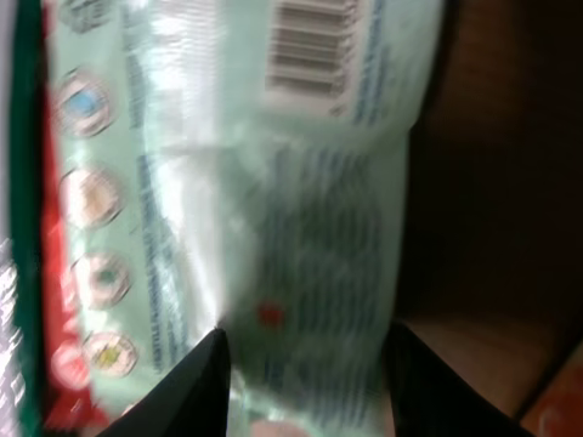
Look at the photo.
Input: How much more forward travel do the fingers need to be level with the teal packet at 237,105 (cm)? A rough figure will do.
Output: About 2 centimetres
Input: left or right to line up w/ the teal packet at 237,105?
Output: Left
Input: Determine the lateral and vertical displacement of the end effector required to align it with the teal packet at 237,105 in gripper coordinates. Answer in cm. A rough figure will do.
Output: 1 centimetre to the left, then 6 centimetres up
